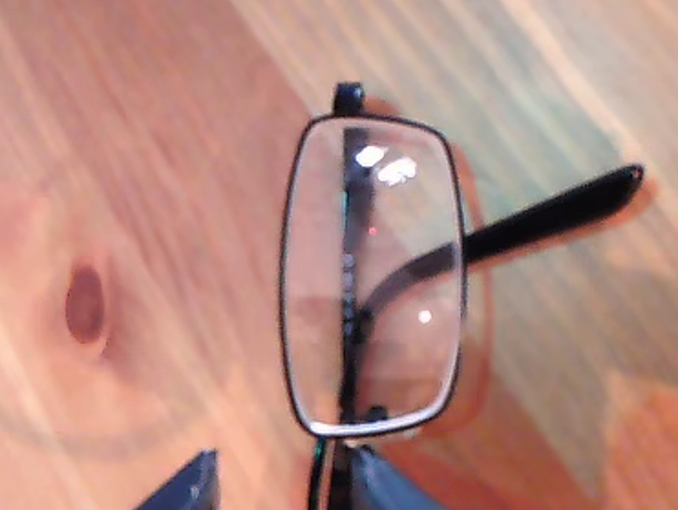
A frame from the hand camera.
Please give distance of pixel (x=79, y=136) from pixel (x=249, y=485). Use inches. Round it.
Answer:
Looks like 3 inches.
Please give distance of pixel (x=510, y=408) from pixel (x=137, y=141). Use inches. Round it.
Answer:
Looks like 4 inches.
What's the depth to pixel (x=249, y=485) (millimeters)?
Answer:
Somewhere near 157 millimeters.
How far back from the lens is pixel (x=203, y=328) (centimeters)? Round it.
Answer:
I'd say 16 centimeters.
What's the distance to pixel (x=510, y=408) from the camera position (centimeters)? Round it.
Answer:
Roughly 14 centimeters from the viewpoint.
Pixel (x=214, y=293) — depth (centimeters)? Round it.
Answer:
Looks like 16 centimeters.
